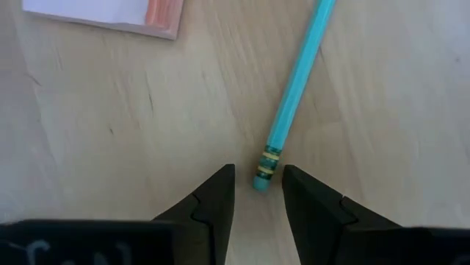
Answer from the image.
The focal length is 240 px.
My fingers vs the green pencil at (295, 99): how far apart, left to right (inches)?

right by 0.6

